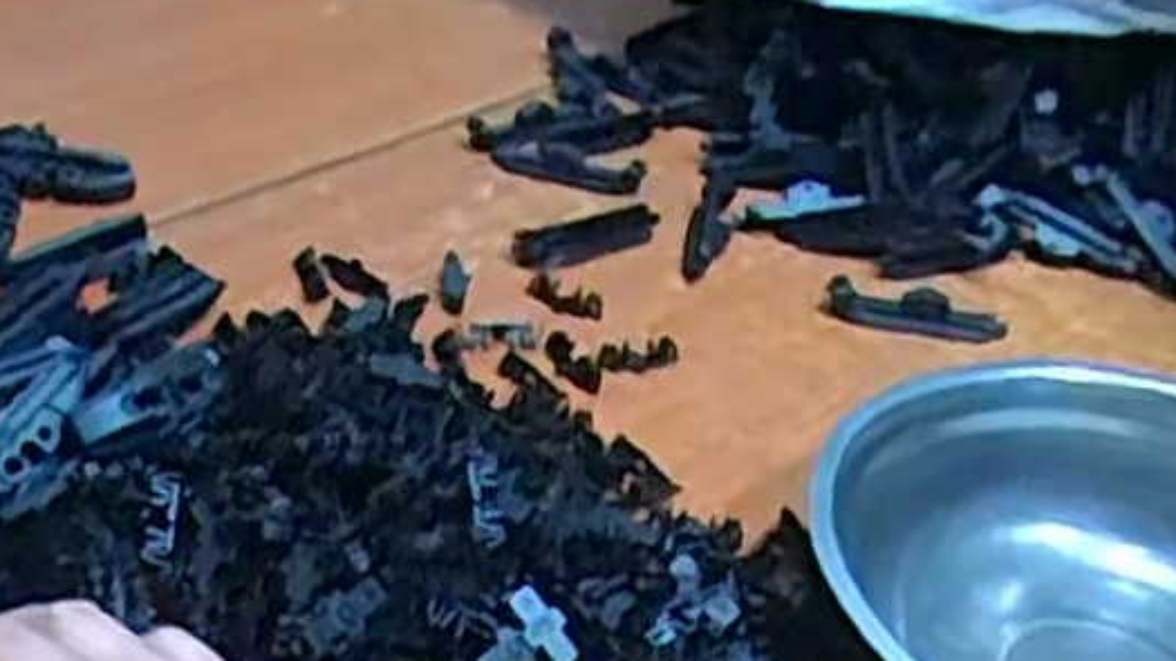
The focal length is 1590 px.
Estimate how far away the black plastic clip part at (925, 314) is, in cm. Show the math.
Edges: (822, 299), (1007, 326)
Real span ≈ 8.1 cm
Span in pixels = √((1007 - 822)² + (326 - 299)²) = 187 px
Depth = focal length × real span / span in pixels = 1590 × 8.1 / 187 = 68.9 cm
